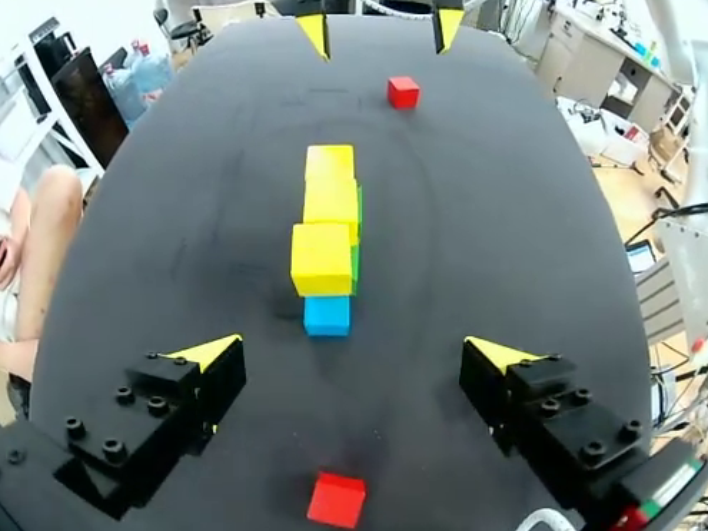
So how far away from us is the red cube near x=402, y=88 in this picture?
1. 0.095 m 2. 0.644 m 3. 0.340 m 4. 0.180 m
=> 3
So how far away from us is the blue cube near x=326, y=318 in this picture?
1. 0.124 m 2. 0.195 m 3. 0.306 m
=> 2
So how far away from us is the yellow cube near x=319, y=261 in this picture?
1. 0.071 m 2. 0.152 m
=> 2
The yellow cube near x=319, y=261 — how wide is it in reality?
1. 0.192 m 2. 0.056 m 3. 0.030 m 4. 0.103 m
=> 3
